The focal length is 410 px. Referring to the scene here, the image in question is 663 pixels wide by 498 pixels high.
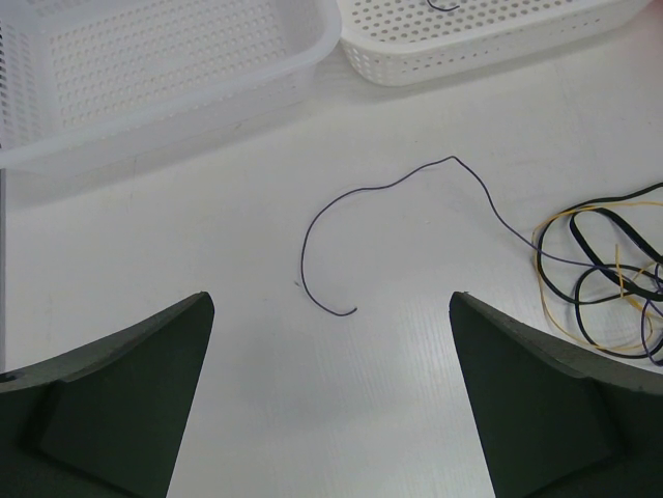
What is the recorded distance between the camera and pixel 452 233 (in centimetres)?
37.8

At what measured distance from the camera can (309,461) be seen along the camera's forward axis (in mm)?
345

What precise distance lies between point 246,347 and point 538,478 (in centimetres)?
31.2

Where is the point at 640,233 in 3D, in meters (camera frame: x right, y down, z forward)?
(0.279, -0.020, 0.365)

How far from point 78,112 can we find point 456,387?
0.476 meters

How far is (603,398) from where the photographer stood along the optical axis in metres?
0.065

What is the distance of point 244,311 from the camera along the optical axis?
1.238ft

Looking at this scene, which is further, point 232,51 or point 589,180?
point 232,51

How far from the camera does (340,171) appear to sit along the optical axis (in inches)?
15.77

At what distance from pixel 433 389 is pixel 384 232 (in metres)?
0.146

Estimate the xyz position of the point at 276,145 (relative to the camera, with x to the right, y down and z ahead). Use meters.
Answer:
(-0.059, -0.111, 0.412)

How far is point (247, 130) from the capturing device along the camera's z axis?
0.418 metres

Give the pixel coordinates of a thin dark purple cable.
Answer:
(385,187)

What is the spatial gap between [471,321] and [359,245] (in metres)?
0.257

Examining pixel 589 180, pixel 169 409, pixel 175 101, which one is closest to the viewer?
pixel 169 409

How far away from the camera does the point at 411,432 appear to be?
343mm

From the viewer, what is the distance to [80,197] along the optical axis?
16.49 inches

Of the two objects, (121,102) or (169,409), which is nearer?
(169,409)
